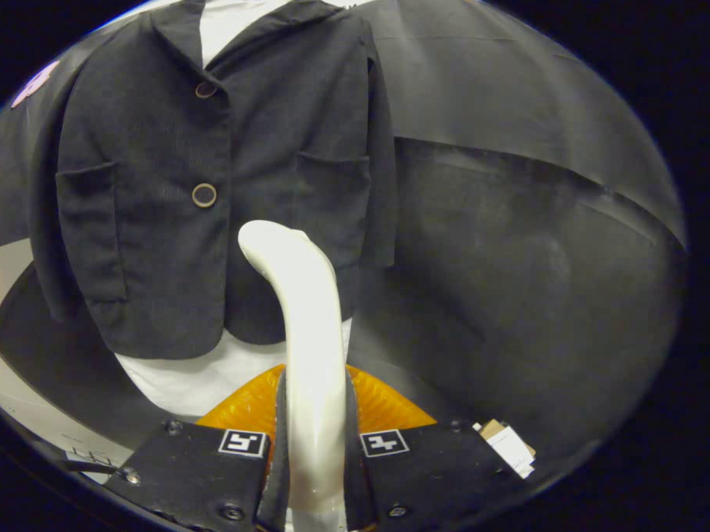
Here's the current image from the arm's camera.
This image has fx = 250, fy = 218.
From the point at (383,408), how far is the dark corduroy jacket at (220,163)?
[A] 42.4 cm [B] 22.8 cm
B
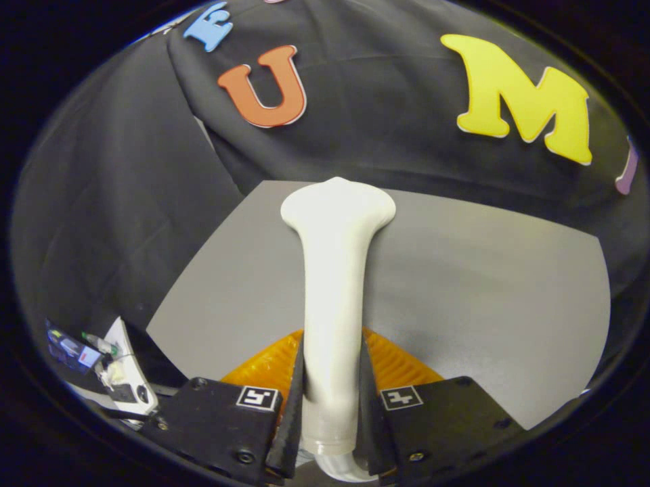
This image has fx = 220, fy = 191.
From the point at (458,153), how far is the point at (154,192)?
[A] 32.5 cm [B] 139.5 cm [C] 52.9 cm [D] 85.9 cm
D
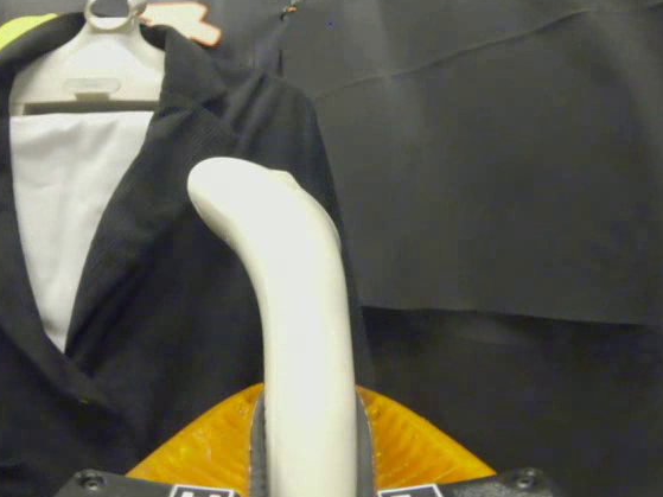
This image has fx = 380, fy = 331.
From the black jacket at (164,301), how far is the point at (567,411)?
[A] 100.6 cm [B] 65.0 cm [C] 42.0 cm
C
